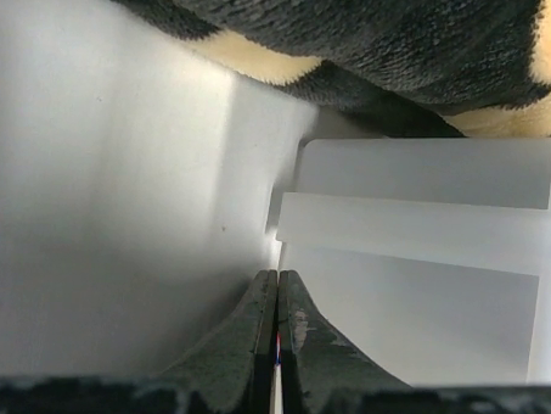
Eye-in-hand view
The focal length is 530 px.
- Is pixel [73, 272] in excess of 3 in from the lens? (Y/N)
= Y.
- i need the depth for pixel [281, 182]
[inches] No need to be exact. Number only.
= 6
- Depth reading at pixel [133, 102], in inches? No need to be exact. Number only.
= 4
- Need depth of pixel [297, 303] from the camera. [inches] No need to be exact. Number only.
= 4
